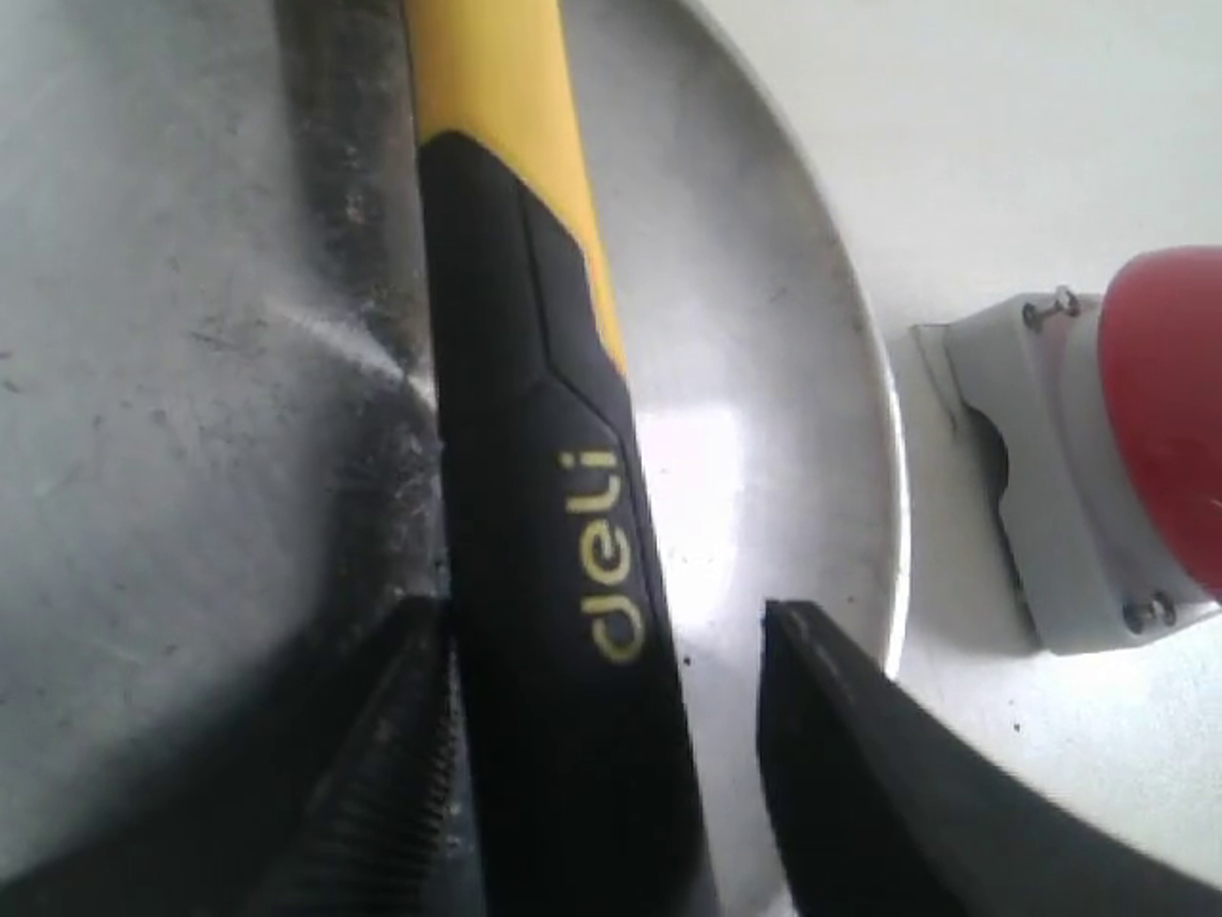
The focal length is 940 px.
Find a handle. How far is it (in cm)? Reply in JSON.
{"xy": [587, 797], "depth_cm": 10.6}
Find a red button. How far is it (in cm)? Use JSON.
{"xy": [1159, 325], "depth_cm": 20.8}
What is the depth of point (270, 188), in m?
0.144
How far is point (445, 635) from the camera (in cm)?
11.0
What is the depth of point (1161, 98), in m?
0.370
